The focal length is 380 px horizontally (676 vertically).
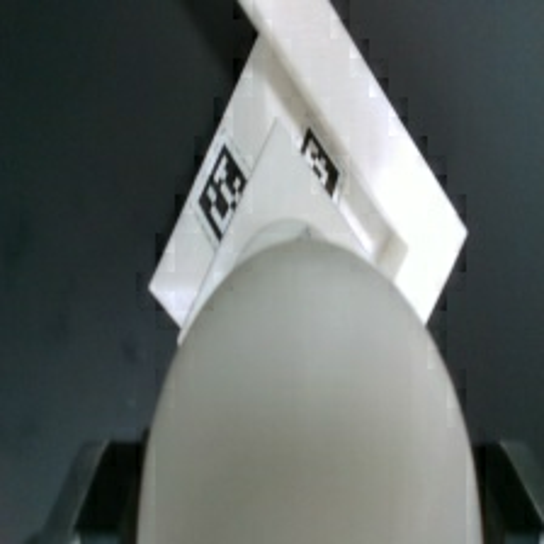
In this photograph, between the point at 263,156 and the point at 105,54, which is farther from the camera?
the point at 105,54

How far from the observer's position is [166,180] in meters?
0.188

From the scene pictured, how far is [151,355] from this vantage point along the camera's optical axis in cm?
19.8

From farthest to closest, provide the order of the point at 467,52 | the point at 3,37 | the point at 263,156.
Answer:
1. the point at 467,52
2. the point at 3,37
3. the point at 263,156

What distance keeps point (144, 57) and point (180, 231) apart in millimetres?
49

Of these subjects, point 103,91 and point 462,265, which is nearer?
point 103,91

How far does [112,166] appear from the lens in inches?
7.28

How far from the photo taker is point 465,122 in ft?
0.657

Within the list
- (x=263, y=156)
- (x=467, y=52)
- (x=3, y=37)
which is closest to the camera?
(x=263, y=156)

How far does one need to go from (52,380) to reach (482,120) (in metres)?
0.233

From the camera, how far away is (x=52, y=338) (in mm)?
192

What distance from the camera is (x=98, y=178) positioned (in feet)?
0.607

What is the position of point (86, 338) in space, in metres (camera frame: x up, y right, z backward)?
(-0.020, -0.095, -0.194)

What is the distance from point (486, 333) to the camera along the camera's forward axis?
0.708 ft

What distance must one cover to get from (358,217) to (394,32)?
2.13 inches

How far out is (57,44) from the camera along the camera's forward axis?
0.578 feet

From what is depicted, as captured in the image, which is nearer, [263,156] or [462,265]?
[263,156]

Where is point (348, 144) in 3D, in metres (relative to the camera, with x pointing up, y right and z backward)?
(0.030, 0.032, -0.168)

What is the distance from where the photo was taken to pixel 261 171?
0.131 meters

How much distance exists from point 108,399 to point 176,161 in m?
0.078

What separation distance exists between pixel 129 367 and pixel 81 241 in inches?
1.67

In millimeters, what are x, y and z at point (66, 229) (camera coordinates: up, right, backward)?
(10, -101, -187)

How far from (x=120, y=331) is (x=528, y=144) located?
8.69 inches
